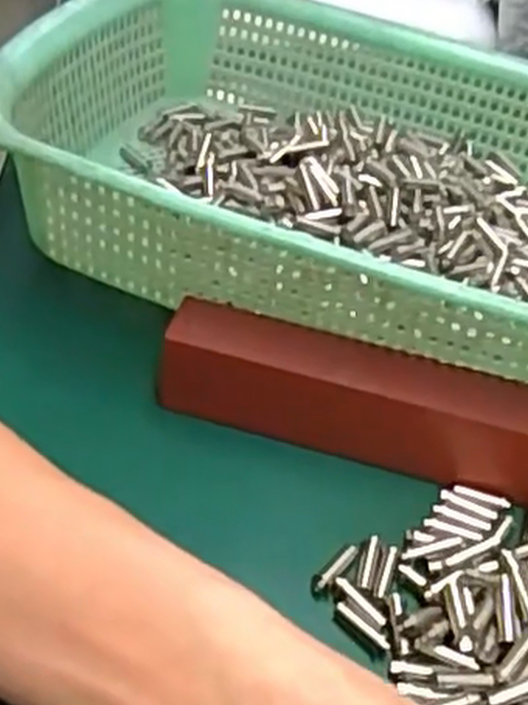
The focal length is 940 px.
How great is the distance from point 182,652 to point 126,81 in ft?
1.099

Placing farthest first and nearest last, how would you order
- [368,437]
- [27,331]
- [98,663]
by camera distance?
[27,331]
[368,437]
[98,663]

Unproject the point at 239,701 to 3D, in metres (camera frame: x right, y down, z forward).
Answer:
(-0.005, 0.080, 0.225)

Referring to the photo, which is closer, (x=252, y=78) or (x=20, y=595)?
(x=20, y=595)

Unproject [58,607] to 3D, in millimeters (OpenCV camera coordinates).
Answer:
(-52, 65, 249)

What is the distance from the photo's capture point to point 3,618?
254mm

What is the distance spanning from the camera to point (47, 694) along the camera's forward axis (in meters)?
0.250

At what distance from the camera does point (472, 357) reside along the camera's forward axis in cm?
34.9

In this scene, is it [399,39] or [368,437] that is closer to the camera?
[368,437]

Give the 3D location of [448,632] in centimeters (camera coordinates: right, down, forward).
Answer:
(5.9, 8.9, 30.7)

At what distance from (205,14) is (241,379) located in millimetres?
246

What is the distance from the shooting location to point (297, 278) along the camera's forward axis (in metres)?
0.354

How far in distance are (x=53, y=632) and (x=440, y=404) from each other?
15.6 centimetres

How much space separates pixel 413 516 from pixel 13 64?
24.3 cm

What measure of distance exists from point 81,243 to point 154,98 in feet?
0.527

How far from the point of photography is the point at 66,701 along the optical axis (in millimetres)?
247

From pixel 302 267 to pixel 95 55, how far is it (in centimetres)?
18.1

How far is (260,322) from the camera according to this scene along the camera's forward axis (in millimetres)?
362

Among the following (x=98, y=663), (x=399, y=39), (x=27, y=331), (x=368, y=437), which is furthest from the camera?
(x=399, y=39)

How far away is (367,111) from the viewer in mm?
512

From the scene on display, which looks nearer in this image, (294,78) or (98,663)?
(98,663)

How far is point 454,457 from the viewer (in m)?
0.351

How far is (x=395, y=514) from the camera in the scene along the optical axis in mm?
343
